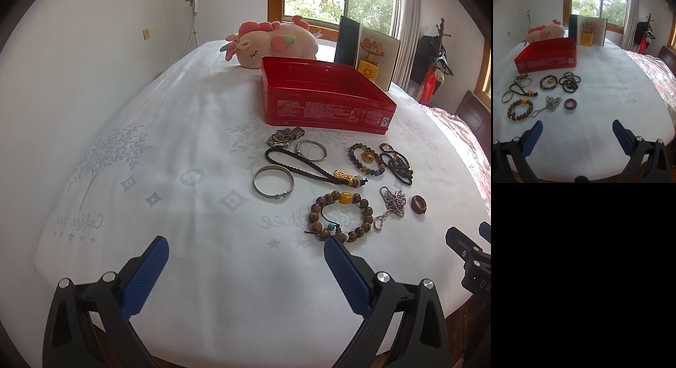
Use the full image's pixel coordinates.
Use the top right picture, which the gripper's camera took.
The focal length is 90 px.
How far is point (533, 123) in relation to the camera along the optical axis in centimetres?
16.1

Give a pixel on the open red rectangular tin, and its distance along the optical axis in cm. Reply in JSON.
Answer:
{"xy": [548, 56], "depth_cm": 26.2}

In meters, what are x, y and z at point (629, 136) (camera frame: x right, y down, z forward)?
(0.046, 0.043, 0.070)

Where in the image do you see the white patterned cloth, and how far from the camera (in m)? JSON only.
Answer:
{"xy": [592, 87], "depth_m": 0.249}

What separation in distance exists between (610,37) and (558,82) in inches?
82.48

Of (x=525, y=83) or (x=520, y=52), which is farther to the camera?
(x=520, y=52)

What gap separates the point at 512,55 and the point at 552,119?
24.97 inches

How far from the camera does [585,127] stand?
6.63 inches

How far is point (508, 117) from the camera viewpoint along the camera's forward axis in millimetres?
150

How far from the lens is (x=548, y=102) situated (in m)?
0.200

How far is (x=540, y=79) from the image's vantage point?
0.857ft

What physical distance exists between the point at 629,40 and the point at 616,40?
0.357 m

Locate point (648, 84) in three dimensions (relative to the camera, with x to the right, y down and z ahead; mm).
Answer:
(274, -32, 298)

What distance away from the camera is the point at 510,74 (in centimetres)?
27.5

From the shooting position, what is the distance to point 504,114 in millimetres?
157

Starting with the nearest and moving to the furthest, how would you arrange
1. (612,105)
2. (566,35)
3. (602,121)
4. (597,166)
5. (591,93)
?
1. (597,166)
2. (602,121)
3. (612,105)
4. (591,93)
5. (566,35)

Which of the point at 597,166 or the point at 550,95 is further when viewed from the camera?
the point at 550,95

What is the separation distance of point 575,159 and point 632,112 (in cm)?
17.7

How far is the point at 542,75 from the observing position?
0.273 m
